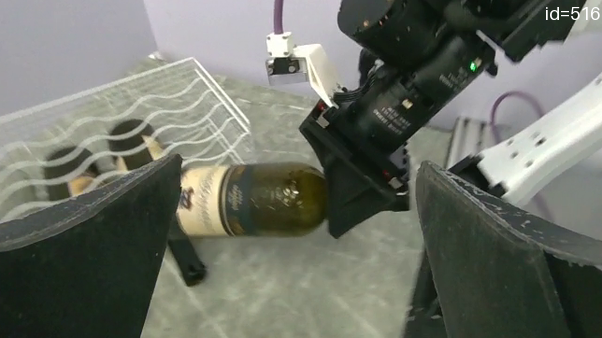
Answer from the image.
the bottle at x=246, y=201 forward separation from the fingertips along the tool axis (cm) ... 9
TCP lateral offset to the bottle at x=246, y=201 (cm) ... 6 to the left
